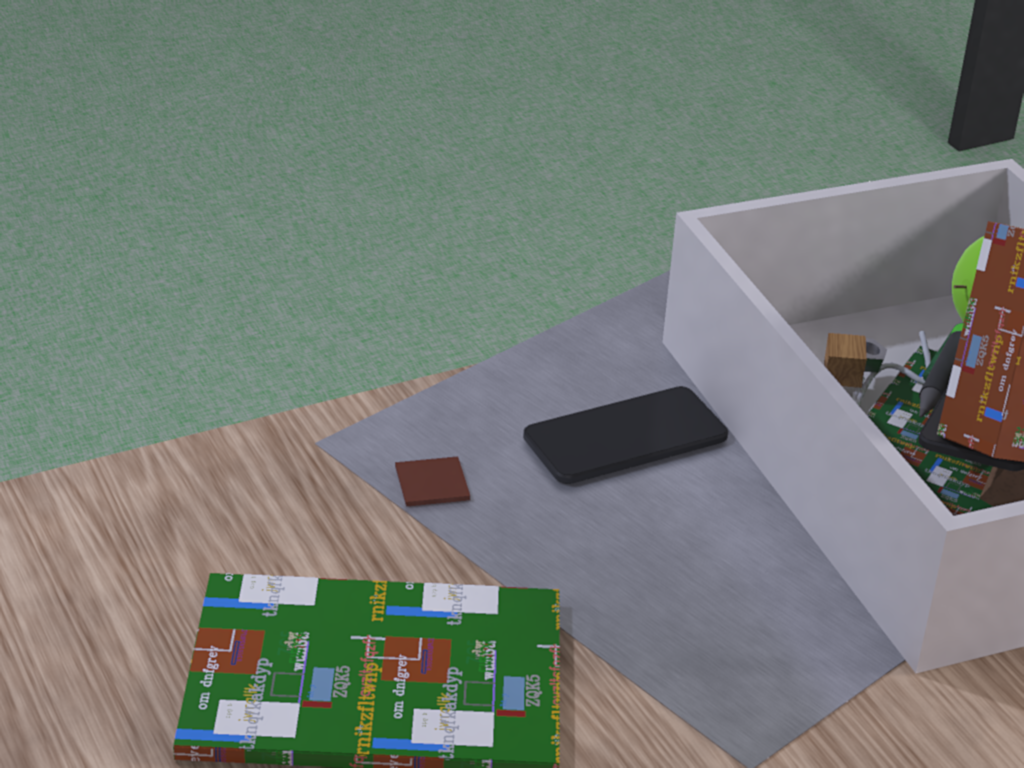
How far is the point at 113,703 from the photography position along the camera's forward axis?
127.6cm

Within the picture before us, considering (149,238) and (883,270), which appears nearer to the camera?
(883,270)

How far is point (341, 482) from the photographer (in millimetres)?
1467

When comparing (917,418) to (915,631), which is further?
(917,418)

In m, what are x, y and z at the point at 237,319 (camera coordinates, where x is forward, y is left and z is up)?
(3.135, 0.422, 0.099)

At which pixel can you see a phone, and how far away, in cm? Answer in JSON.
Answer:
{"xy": [624, 434], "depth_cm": 151.4}

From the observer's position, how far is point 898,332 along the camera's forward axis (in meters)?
1.65

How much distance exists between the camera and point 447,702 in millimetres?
1272

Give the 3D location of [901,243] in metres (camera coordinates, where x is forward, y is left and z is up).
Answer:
(1.648, -0.315, 0.113)

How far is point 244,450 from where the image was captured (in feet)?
4.90

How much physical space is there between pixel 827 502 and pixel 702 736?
214 millimetres

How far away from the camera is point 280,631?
1.32m

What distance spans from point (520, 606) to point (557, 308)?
1874mm

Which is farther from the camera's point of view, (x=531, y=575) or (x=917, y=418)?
(x=917, y=418)

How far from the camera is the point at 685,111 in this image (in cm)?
376.1

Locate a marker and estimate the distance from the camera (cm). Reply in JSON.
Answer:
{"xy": [940, 373], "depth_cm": 149.9}

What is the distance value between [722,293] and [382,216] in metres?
1.94

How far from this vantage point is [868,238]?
163.2 centimetres

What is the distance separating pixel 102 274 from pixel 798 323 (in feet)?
5.90
